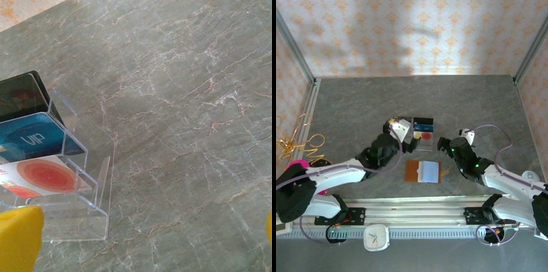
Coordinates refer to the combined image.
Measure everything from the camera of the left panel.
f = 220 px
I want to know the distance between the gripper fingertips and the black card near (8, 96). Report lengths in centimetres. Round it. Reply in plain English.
From the end effector fingertips to the black card near (8, 96) it is 16 cm.
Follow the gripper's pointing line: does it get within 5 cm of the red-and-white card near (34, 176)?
No.
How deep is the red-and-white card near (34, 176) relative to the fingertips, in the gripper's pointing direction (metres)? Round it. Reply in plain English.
Counting only the direction the gripper points, the red-and-white card near (34, 176) is ahead of the jaw tips by 0.09 m.
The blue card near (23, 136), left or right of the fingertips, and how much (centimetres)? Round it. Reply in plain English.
The TCP must translate sideways to align with the blue card near (23, 136), by 11 cm to the left.
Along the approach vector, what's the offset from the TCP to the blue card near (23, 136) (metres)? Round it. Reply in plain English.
The forward offset of the blue card near (23, 136) from the gripper's fingertips along the gripper's pointing direction is 0.10 m.
